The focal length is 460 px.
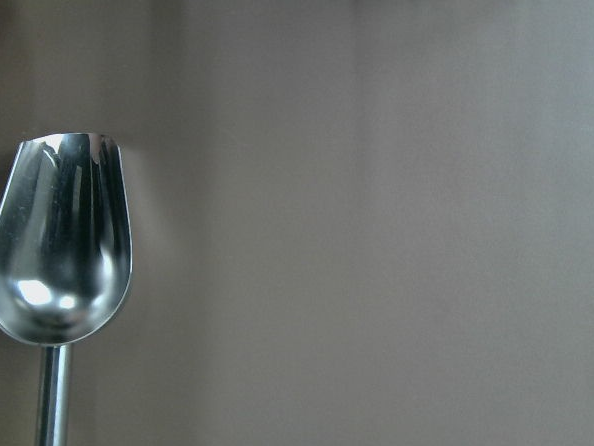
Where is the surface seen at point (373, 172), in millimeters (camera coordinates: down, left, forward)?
(-38, -57, 345)

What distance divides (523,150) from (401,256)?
122 millimetres

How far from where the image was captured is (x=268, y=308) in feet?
1.139

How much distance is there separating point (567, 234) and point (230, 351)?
0.882ft

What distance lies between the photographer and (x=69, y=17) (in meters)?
0.338

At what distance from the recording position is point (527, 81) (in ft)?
1.127

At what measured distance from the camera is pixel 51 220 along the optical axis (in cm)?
32.0

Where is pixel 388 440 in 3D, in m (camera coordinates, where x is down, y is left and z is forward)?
(0.164, -0.069, 0.351)

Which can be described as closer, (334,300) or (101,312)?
(101,312)

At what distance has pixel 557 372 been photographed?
351 mm

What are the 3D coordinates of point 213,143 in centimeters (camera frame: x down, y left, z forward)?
(-5.9, 6.2, 34.3)

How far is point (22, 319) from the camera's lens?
30.3cm

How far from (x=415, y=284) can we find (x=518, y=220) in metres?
0.092

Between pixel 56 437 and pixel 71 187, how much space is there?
0.536 ft

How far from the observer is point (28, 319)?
1.001 ft

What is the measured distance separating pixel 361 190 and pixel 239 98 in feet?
0.373

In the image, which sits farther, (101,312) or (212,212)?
(212,212)

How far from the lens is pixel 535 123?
1.131ft

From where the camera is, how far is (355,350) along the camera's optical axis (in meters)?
0.349

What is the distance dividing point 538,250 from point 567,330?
6.5 cm

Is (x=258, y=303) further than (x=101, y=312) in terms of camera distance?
Yes
